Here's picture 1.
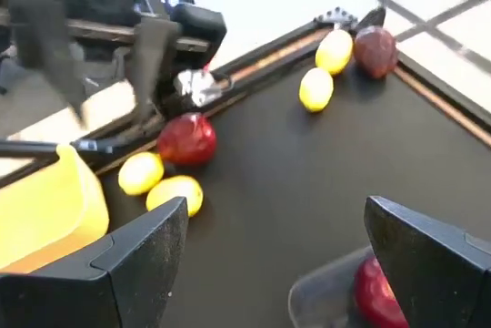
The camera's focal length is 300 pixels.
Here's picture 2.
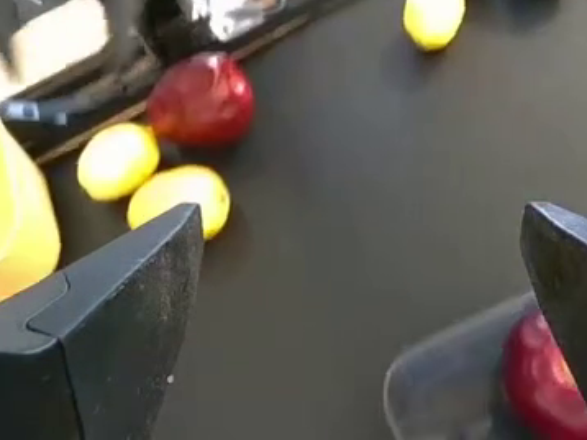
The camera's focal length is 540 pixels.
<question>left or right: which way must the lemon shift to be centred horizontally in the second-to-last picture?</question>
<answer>Right</answer>
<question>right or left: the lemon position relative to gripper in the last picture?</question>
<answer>Left</answer>
